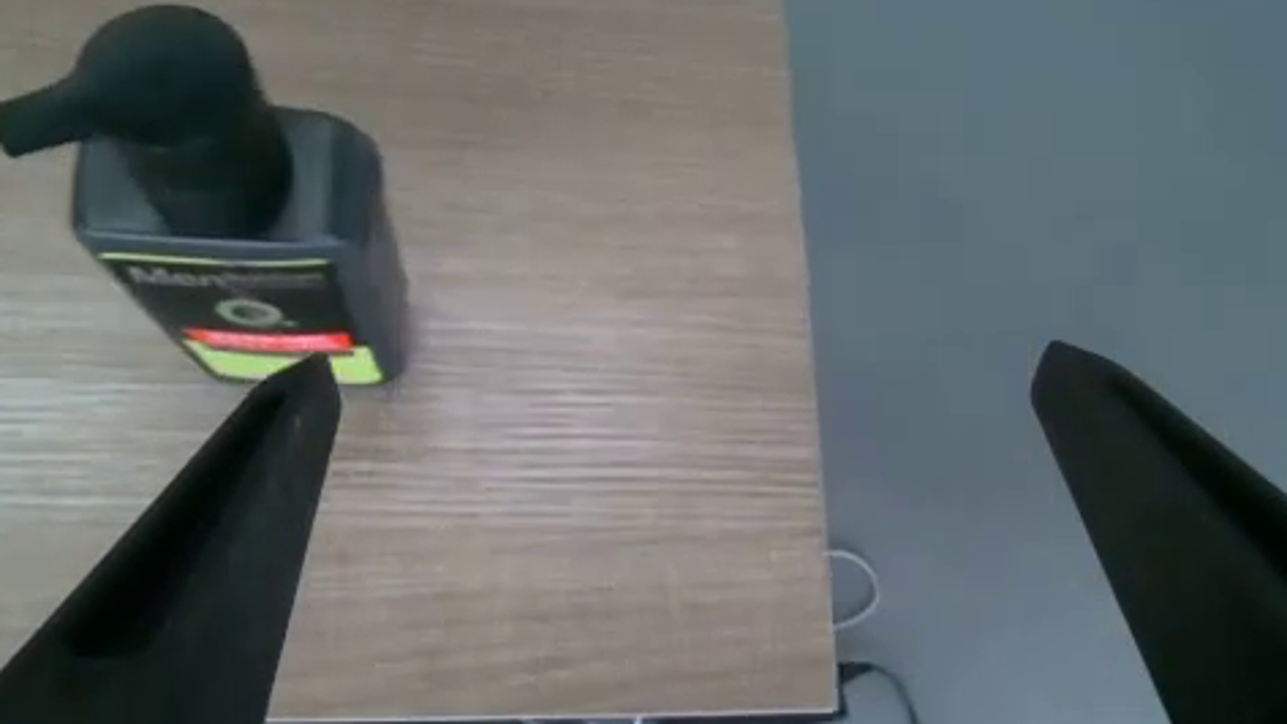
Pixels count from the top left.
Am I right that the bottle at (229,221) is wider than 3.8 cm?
Yep.
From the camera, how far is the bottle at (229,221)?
About 0.195 m.
